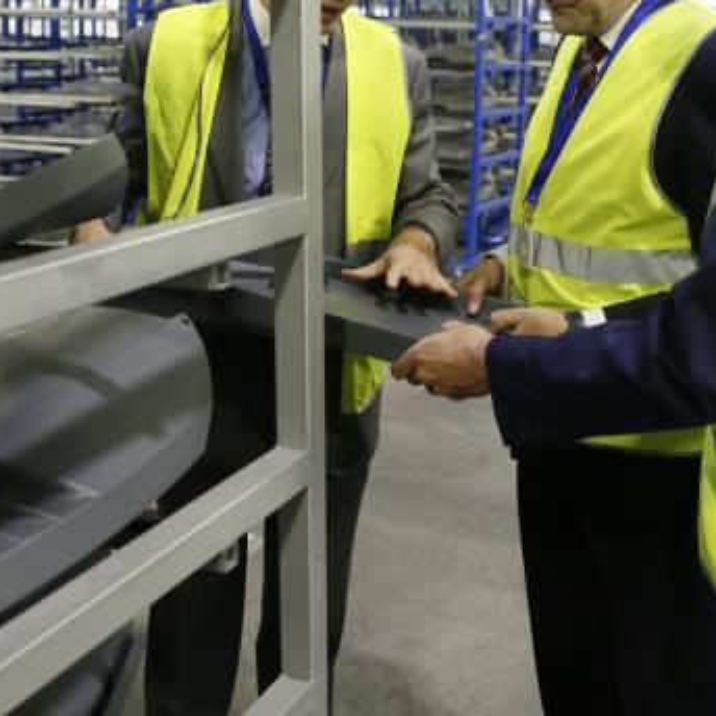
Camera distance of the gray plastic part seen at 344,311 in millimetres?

1232 millimetres.

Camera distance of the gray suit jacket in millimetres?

1477 millimetres.

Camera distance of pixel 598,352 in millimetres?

1144 millimetres.

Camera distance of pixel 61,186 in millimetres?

932 millimetres.

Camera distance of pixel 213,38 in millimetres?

1484 millimetres.

